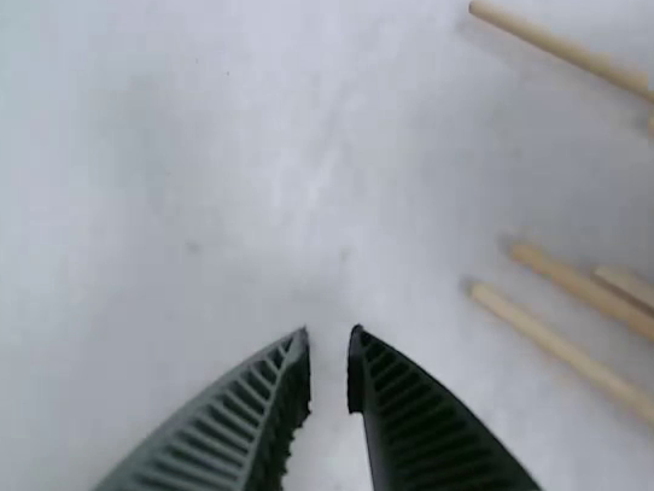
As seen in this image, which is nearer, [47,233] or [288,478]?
[288,478]

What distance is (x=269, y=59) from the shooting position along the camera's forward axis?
185 millimetres

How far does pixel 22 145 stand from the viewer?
0.204 meters

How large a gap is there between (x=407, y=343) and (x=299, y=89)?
0.292ft

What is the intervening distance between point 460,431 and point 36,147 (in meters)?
0.182

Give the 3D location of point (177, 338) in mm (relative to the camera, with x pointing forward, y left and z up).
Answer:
(174, 47, -29)

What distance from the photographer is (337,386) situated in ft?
0.521

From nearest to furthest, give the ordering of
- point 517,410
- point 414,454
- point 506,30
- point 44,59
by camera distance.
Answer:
point 414,454 → point 517,410 → point 506,30 → point 44,59

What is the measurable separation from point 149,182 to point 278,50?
63mm

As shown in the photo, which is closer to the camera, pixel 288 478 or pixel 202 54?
pixel 288 478

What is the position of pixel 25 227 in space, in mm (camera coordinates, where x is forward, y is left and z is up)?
(197, 107, 6)

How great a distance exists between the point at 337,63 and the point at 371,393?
0.375 ft

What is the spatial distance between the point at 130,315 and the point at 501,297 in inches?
4.59

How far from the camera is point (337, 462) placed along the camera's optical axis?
0.508ft

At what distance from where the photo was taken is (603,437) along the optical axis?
5.50 inches

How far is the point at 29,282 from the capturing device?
19.2cm

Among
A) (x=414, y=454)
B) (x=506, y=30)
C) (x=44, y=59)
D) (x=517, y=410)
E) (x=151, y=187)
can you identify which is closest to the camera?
(x=414, y=454)

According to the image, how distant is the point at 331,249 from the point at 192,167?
57 millimetres

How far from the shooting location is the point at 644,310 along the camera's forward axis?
142mm

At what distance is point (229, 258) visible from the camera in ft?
0.575

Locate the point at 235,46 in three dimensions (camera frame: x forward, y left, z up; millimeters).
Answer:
(190, 32, 69)

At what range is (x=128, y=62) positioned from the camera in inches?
7.87

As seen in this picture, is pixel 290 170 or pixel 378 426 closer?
pixel 378 426
